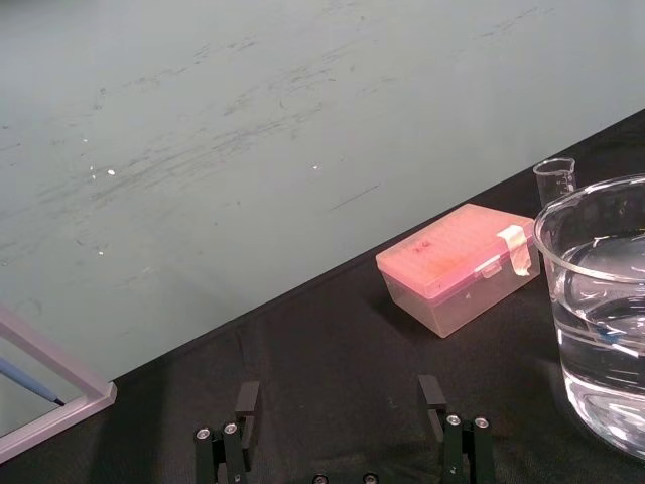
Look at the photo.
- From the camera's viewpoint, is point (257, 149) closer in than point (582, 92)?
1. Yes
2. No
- 1
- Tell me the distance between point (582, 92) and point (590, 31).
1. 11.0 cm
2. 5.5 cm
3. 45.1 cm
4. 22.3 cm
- 1
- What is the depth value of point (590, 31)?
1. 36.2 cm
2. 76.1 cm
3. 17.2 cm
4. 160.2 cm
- 2
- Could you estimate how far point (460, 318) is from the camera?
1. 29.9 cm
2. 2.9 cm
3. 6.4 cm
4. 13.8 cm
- 1
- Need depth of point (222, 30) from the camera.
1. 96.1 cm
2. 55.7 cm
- 2
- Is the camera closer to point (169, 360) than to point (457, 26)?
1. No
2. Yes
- 2
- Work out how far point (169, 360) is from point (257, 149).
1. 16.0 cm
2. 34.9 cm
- 2
